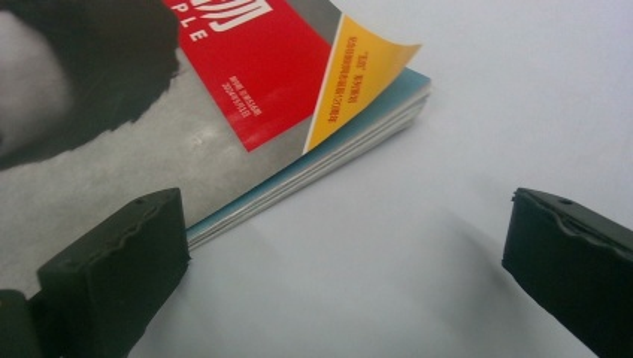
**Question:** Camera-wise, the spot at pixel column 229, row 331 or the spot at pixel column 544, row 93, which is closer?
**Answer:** That would be the spot at pixel column 229, row 331.

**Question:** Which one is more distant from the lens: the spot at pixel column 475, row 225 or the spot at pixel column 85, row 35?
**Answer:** I think the spot at pixel column 85, row 35.

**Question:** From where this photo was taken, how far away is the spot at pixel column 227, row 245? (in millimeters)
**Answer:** Somewhere near 98 millimetres.

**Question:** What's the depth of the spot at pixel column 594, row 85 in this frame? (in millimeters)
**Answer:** The camera is 138 millimetres from the spot at pixel column 594, row 85.

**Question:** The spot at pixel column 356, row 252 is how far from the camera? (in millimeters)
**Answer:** Somewhere near 100 millimetres.

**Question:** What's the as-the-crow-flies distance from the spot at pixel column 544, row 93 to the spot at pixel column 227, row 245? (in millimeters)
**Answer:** Just about 139 millimetres.

